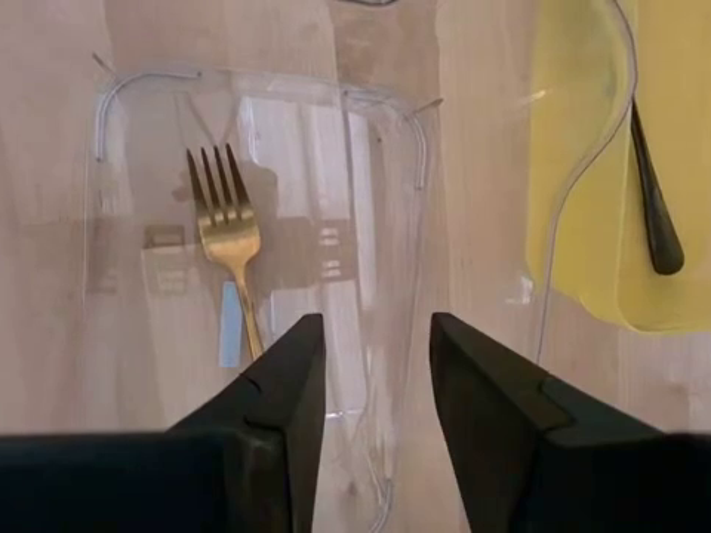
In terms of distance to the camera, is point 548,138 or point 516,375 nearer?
point 516,375

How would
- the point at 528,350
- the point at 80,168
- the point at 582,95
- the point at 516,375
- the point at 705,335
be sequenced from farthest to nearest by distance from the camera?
the point at 705,335 > the point at 528,350 > the point at 582,95 > the point at 80,168 > the point at 516,375

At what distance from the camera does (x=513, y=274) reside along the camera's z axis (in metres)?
0.243

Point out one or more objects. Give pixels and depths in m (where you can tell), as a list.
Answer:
- gold fork (227,236): 0.200 m
- clear tray (299,148)
- dark utensil (651,193): 0.255 m

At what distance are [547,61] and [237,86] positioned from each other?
14.4 cm

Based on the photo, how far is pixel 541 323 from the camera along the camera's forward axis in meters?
0.251

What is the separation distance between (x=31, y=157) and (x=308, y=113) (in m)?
0.116

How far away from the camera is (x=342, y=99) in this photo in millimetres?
213

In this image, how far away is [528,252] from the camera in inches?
9.63

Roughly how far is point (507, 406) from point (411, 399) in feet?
0.580

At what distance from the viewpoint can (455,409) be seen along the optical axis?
89mm

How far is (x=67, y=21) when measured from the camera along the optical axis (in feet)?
0.602

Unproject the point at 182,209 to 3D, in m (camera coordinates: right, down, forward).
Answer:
(-0.074, -0.025, 0.202)

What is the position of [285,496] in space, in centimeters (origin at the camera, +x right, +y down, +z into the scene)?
(-0.9, 3.0, 6.2)

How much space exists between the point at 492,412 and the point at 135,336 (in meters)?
0.175

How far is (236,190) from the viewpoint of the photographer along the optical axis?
0.655 feet

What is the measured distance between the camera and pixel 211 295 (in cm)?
20.9

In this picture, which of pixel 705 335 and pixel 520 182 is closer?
pixel 520 182
